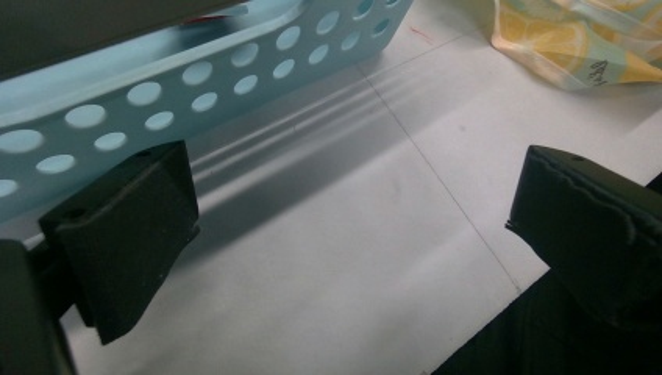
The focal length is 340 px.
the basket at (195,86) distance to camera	9.9 cm
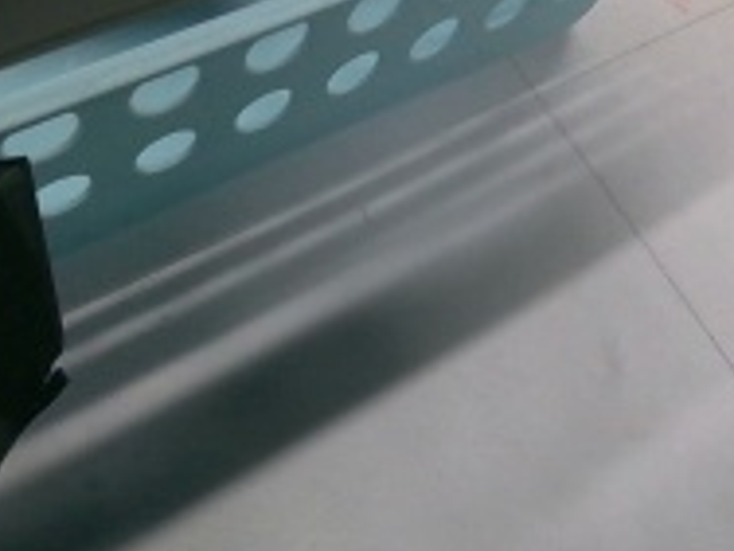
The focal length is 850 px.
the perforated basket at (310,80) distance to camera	11.8 cm
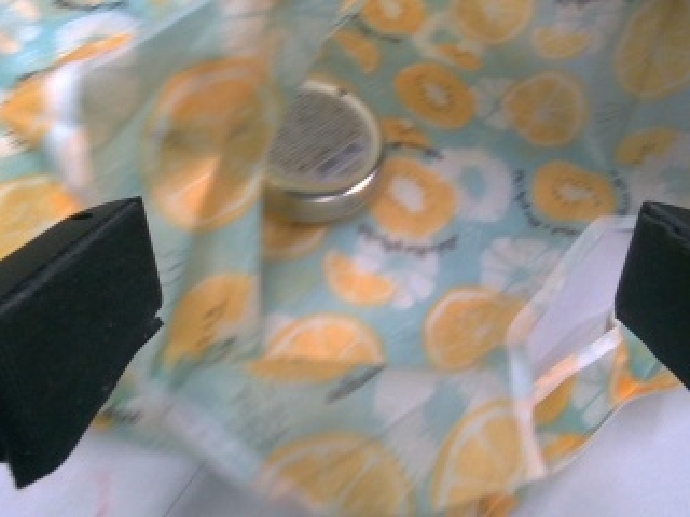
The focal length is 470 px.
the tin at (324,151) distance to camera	20.3 cm
